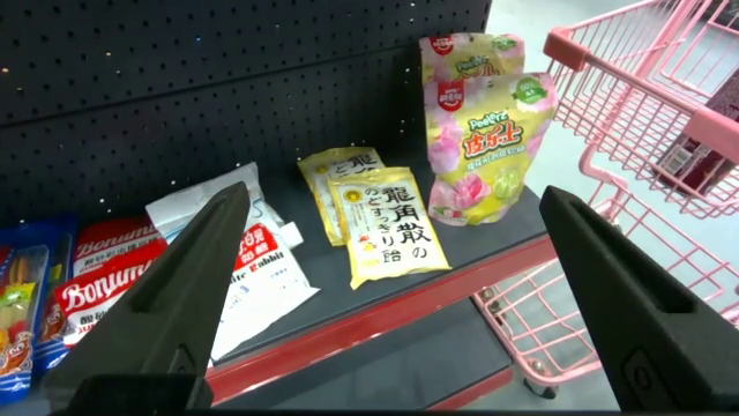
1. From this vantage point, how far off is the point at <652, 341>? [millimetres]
78 millimetres
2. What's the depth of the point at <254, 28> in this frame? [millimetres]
474 millimetres
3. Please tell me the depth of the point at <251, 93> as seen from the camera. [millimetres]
525 millimetres
